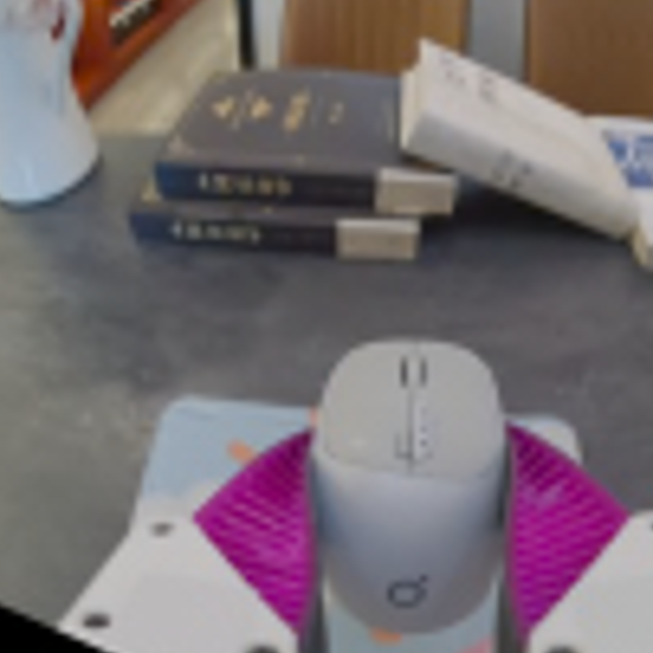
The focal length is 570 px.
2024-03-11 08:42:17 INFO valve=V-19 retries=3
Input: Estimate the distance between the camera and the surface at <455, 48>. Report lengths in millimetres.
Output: 1111 millimeters
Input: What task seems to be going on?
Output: The gripper seems to be picking up or placing a computer mouse.
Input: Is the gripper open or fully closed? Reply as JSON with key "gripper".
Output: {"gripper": "open"}
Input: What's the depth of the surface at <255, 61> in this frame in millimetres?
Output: 1392 millimeters
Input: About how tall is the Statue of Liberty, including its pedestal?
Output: It is about 93 metres tall from the ground to the torch.
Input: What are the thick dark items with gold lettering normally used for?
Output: They are books, normally used for reading.
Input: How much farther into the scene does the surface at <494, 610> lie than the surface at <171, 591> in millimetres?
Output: 170 millimeters
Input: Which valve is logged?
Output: Valve V-19
